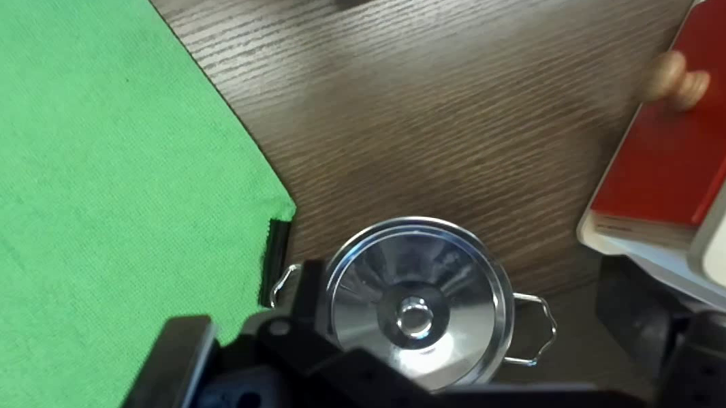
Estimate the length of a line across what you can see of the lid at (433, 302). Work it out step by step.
True size ≈ 10.2 cm
Opposite edges: (335, 255), (511, 340)
Size in the image = √((511 - 335)² + (340 - 255)²) = 195 px
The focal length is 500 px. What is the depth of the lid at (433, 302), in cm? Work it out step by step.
Depth = focal length · true size / size in the image = 500 · 10.2 / 195 = 26.2 cm
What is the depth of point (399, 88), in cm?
27.3
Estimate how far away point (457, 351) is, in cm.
26.3
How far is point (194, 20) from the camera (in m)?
0.273
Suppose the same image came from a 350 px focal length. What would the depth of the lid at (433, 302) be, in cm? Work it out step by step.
Depth = focal length · true size / size in the image = 350 · 10.2 / 195 = 18.3 cm
